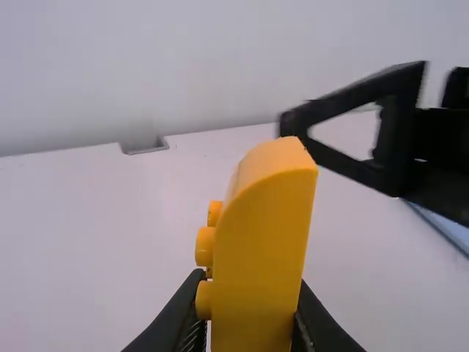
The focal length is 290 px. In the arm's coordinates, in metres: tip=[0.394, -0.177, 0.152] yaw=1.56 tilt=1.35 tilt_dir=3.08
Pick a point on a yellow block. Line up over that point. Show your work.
Yellow block: pixel (260, 250)
Spot straight below the gripper: (242, 282)
Offset right in the image ≈ -0.005 m, after correcting for the viewing angle (in raw pixels, the point is right of the landing spot)
Offset up in the image ≈ -0.015 m, after correcting for the viewing angle (in raw pixels, the point is above the landing spot)
Image right, in the arm's axes = (cos(yaw), sin(yaw)) = (cos(1.56), sin(1.56)) = (0.011, 1.000)
Image up, in the arm's axes = (-sin(yaw), cos(yaw)) = (-1.000, 0.011)
Move = offset right × image right + offset up × image up = -0.005 × (0.011, 1.000) + (-0.015) × (-1.000, 0.011) = (0.015, -0.005) m
Goal = tip + move = (0.394, -0.177) + (0.015, -0.005) = (0.409, -0.182) m
Length of the move = √(0.015² + (-0.005)²) = 0.016 m
Lined up before the move (within 0.02 m)? 0.016 < 0.02, so yes
